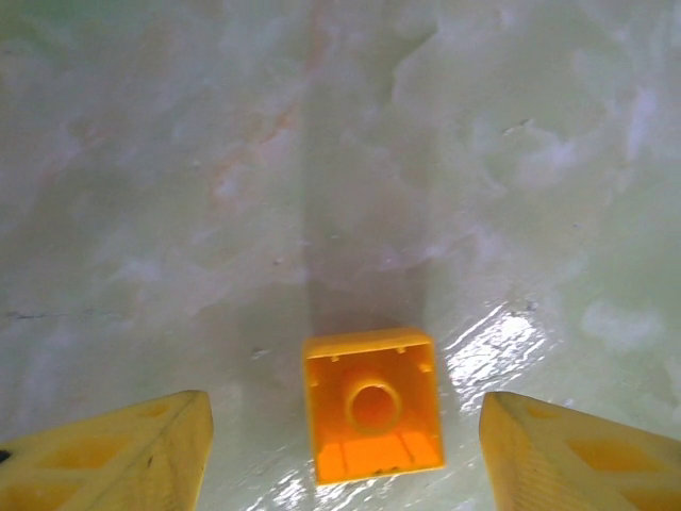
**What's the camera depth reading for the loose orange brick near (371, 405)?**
Approximately 10.5 cm

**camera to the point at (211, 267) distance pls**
Approximately 11.8 cm

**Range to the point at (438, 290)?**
Approximately 12.4 cm

